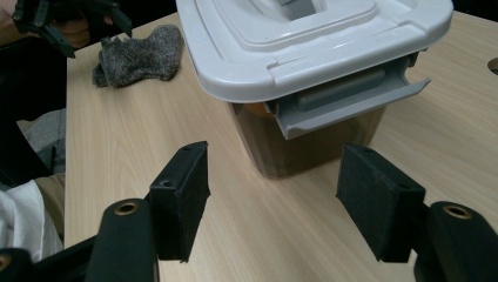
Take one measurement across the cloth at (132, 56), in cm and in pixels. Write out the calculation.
True span ≈ 13.2 cm
Edge pixels: (98, 61), (180, 50)
Span in pixels = √((180 - 98)² + (61 - 50)²) = 83 px
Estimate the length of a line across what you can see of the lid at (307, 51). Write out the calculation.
True span ≈ 13.9 cm
Edge pixels: (189, 51), (415, 51)
Span in pixels = 415 - 189 = 226 px
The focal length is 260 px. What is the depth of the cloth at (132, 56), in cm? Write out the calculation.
Distance from the camera = focal length · true span / span in pixels = 260 · 13.2 / 83 = 41.3 cm
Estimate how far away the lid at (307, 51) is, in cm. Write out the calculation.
Distance from the camera = focal length · true span / span in pixels = 260 · 13.9 / 226 = 16.0 cm
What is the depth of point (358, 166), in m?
0.086
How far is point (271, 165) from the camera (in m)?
0.225
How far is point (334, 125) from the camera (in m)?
0.205
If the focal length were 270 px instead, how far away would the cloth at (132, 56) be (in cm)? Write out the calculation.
Distance from the camera = focal length · true span / span in pixels = 270 · 13.2 / 83 = 42.9 cm
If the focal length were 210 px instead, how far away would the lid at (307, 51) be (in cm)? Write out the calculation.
Distance from the camera = focal length · true span / span in pixels = 210 · 13.9 / 226 = 12.9 cm
